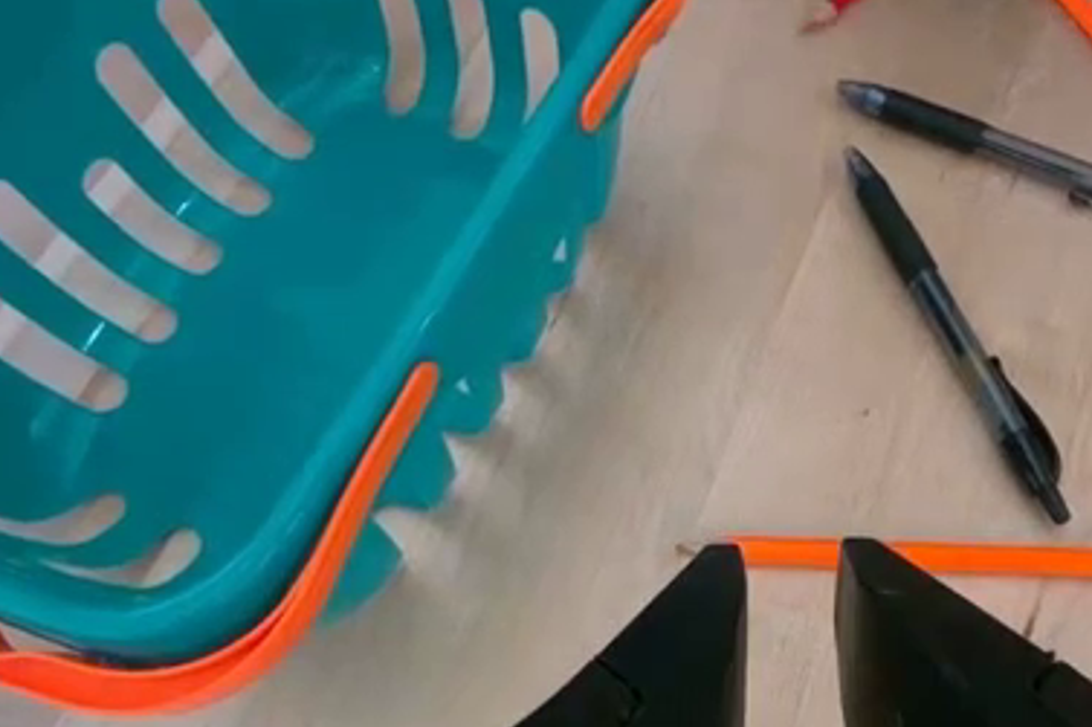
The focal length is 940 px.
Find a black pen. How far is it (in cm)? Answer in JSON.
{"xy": [1018, 430], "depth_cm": 27.9}
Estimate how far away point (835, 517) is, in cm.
27.5
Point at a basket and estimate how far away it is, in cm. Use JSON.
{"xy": [163, 265], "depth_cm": 29.8}
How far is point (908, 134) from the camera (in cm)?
32.8
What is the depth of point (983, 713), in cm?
6.5
